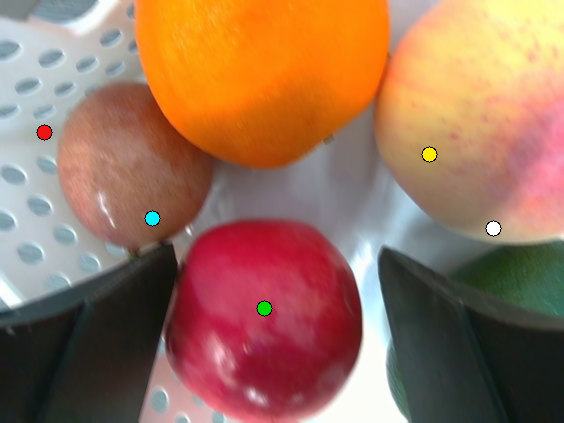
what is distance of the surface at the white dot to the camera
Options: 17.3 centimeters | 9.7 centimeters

9.7 centimeters

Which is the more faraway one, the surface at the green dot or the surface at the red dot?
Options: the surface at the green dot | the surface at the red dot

the surface at the red dot

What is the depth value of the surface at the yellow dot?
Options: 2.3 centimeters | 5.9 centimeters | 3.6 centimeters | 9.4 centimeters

9.4 centimeters

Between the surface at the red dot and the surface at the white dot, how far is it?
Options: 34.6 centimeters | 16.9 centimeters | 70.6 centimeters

16.9 centimeters

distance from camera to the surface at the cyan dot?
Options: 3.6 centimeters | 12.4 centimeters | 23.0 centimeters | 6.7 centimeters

12.4 centimeters

